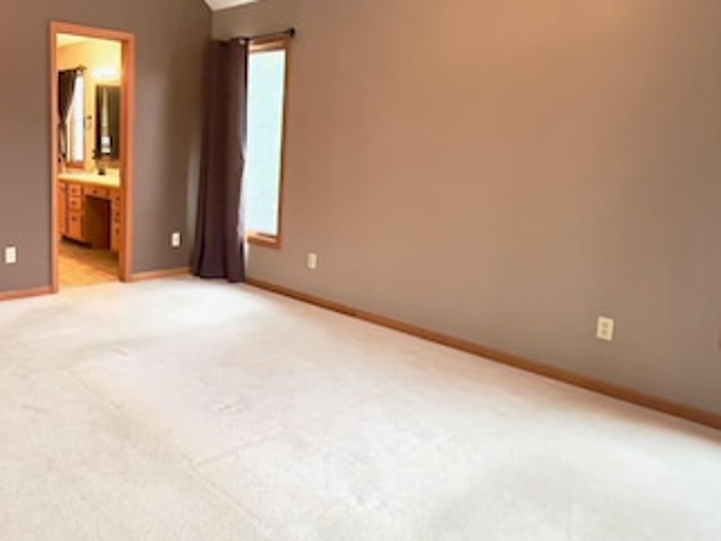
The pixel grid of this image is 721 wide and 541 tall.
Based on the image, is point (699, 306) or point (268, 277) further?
point (268, 277)

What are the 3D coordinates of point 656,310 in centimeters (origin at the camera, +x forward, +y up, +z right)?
(340, -17, 138)

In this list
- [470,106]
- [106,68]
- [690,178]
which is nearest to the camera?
[690,178]

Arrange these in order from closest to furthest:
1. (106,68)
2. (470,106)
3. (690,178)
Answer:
(690,178) → (470,106) → (106,68)

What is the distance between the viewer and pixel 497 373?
145 inches

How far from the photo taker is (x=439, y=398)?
10.6 feet

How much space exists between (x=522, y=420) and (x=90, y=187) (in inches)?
178

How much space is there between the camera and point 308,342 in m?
3.85

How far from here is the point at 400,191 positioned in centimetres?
417

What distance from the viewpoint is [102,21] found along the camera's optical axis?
4.19 meters

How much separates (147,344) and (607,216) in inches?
104

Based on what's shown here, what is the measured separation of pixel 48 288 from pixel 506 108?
3.49 meters

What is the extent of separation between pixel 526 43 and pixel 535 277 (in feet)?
4.33

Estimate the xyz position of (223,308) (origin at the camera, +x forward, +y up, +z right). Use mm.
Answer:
(4408, -281, -1061)

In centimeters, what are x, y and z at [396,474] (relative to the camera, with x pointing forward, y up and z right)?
(248, -77, 10)

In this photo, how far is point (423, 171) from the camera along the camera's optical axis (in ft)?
13.3

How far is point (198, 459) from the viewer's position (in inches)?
92.3

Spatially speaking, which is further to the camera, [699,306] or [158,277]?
[158,277]

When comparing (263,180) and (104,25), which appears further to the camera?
(263,180)

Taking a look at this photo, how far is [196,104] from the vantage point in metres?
5.03

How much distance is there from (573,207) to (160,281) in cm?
323

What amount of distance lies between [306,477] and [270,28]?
3605mm

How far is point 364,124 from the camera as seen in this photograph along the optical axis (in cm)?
425
